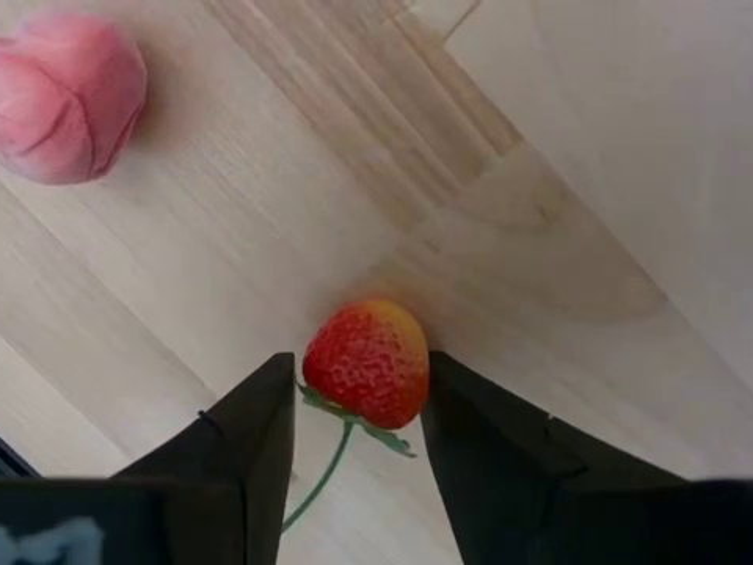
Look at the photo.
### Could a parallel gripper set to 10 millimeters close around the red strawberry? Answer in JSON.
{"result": false}

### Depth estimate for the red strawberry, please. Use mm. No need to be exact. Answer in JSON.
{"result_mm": 94}

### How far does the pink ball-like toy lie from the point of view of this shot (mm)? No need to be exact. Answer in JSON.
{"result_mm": 83}

